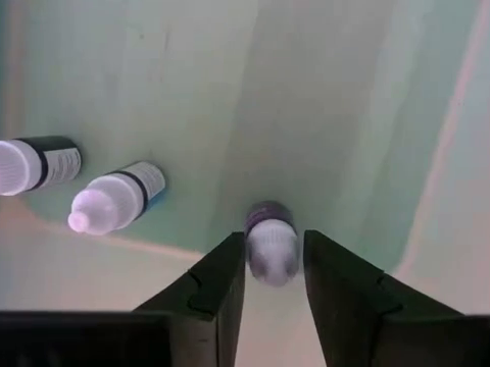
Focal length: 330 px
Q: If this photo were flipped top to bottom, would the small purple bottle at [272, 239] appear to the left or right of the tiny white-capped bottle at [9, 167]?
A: right
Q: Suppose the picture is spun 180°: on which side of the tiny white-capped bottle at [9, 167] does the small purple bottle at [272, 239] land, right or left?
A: left
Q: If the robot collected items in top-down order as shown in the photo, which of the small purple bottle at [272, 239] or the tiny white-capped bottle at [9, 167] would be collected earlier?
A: the tiny white-capped bottle
